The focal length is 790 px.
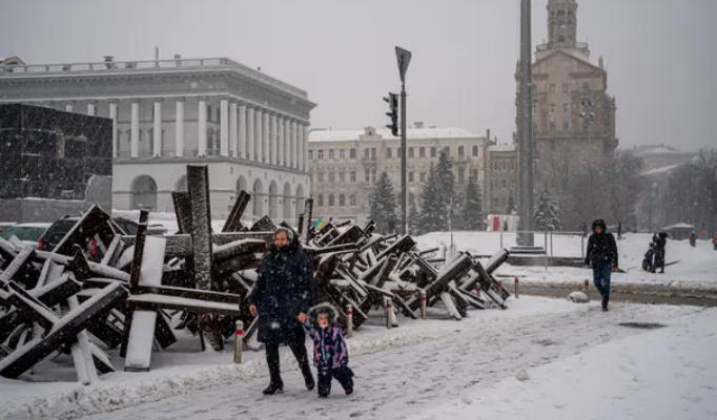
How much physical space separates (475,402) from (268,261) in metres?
2.63

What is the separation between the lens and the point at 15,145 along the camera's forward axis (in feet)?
111

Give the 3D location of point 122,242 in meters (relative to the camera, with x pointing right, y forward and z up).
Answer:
(-3.37, 11.30, -0.46)

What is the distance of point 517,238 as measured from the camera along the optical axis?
33.3 meters

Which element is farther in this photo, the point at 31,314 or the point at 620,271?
the point at 620,271

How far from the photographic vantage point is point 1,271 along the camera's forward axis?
9969 millimetres

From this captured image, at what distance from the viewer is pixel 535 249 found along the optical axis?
1277 inches

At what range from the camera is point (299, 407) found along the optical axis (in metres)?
7.96

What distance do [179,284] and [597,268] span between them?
9263 millimetres

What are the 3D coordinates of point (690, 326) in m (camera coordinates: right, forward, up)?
(5.74, 13.70, -2.01)

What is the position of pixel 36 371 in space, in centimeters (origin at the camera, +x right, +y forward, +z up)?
(-373, 917, -187)

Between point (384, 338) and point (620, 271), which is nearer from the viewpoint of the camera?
point (384, 338)

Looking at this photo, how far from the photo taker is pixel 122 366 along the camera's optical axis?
31.6 feet

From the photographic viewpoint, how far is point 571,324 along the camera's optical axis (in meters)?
14.3

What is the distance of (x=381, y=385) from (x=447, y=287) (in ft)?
21.4

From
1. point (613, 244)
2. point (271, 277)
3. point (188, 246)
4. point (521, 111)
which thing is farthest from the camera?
point (521, 111)

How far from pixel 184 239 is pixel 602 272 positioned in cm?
937

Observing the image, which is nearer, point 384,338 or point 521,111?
point 384,338

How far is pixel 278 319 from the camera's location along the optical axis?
27.7 ft

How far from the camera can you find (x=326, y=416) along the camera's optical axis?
7.59 m

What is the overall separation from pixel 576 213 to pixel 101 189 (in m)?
52.4

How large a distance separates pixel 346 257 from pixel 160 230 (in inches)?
729

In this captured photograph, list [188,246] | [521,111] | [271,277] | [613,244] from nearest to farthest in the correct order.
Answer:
[271,277]
[188,246]
[613,244]
[521,111]
